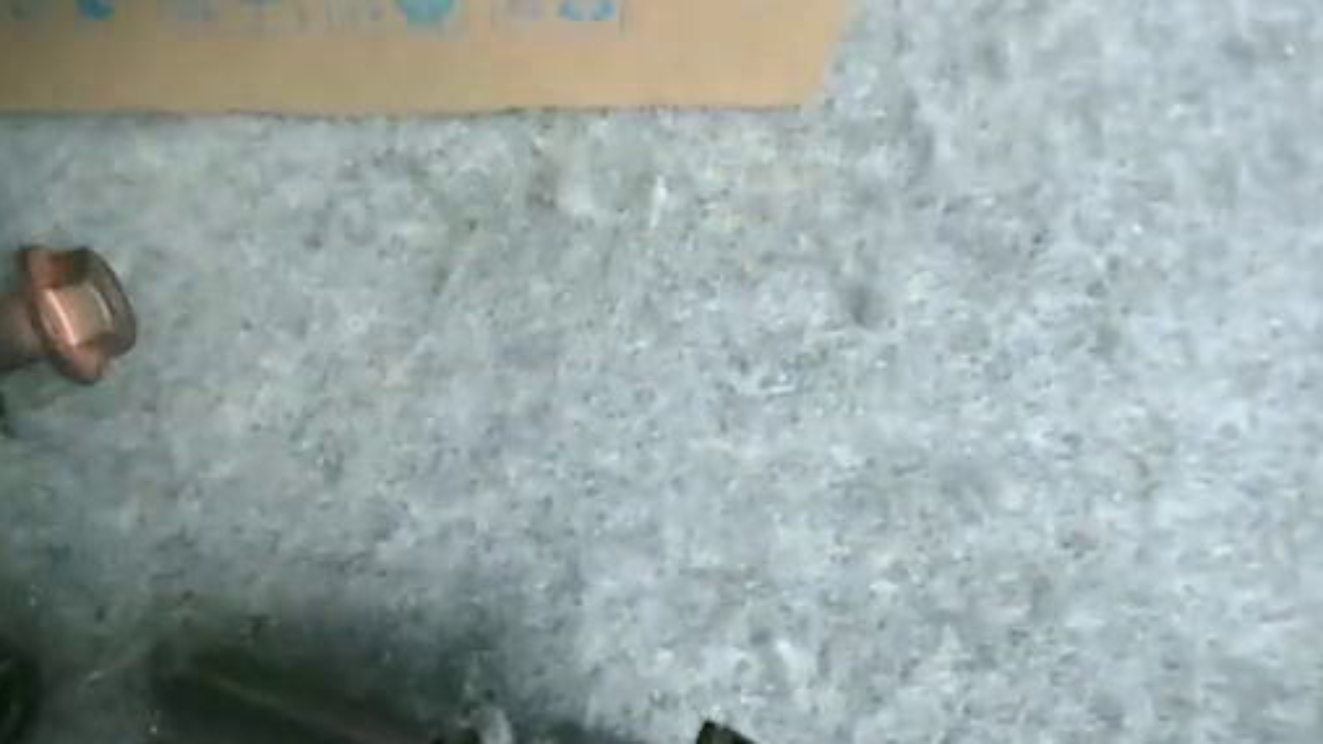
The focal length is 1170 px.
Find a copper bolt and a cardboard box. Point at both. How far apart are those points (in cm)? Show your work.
Copper bolt: at (66, 314), depth ~ 16.2 cm
Cardboard box: at (6, 14), depth ~ 16.1 cm
Difference across the image ~ 4.1 cm
Depth difference = 16.2 - 16.1 = 0.1 cm
Straight-line distance = sqrt(difference across the image**2 + depth difference**2) = sqrt(4.1**2 + 0.1**2) = 4.1 cm
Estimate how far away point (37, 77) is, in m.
0.174
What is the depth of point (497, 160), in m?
0.187
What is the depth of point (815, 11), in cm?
16.7
